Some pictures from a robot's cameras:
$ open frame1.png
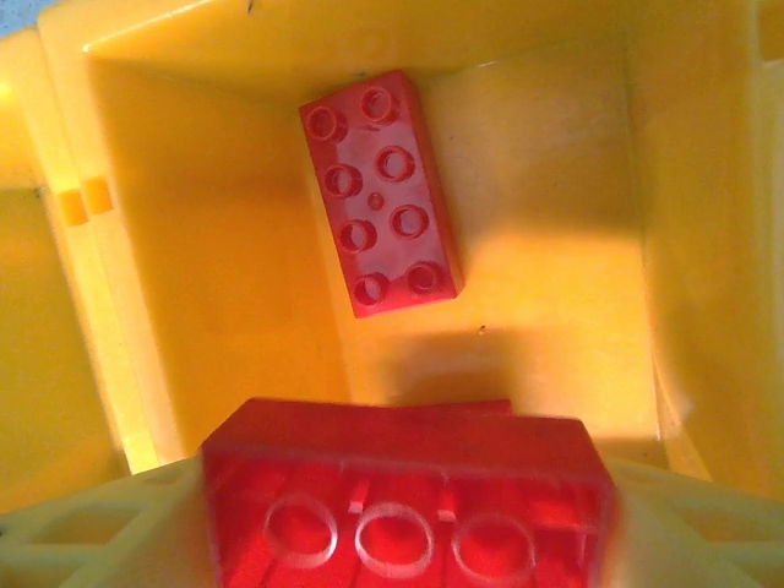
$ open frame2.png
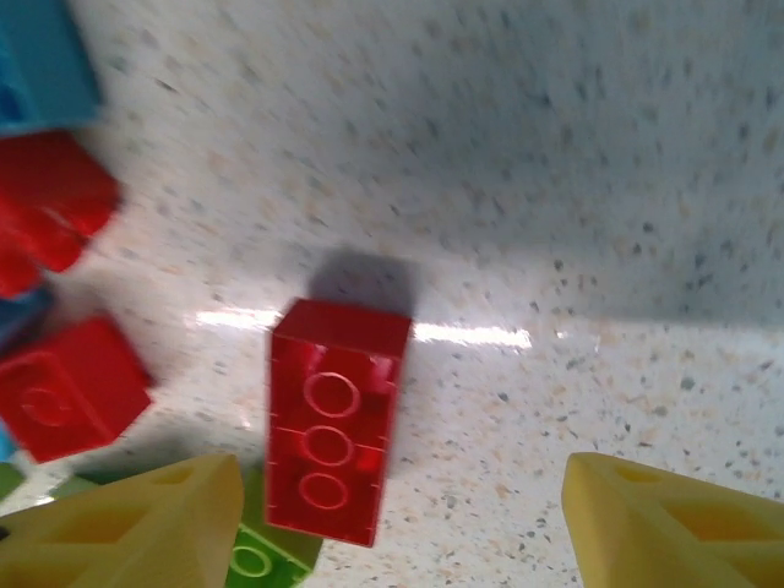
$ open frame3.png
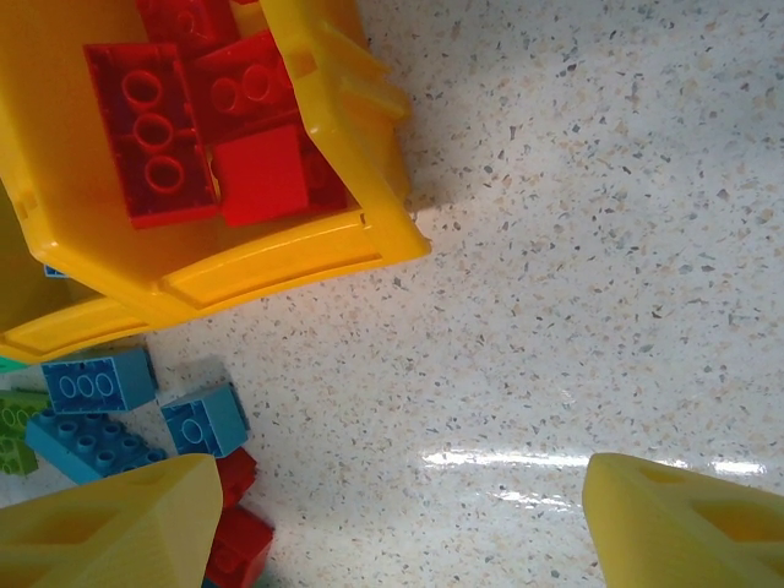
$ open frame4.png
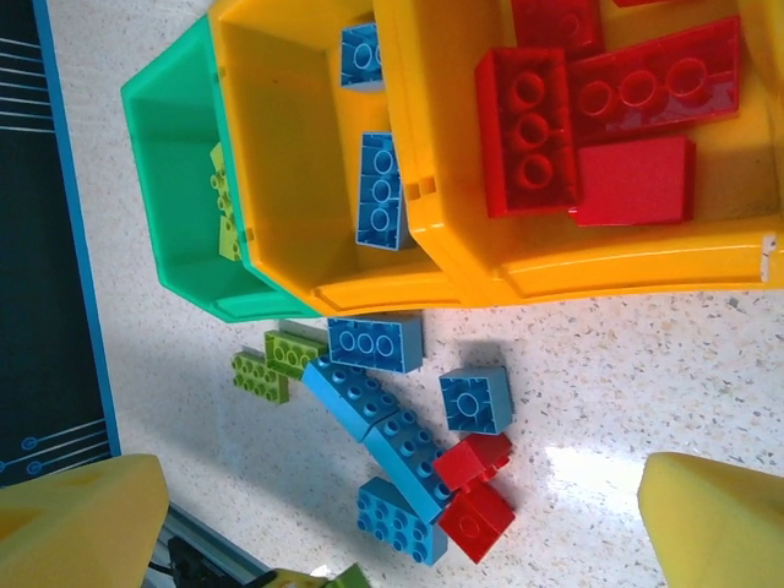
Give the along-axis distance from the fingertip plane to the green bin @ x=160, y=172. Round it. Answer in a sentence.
The remaining forward travel before the fingers are even with the green bin @ x=160, y=172 is 28cm.
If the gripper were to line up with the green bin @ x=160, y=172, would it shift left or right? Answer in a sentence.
For alignment with the green bin @ x=160, y=172, the direction of travel is left.
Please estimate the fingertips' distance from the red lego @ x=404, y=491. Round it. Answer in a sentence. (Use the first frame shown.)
The separation between the fingertips and the red lego @ x=404, y=491 measures 2cm.
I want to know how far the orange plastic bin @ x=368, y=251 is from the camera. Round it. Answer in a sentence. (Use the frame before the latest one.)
Measured from the camera, the orange plastic bin @ x=368, y=251 is 17cm away.
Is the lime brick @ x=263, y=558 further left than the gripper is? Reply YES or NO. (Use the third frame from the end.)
YES.
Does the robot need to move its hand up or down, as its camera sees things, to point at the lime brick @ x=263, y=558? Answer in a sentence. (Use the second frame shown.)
For pointing at the lime brick @ x=263, y=558, the required shift in the wrist image is down.
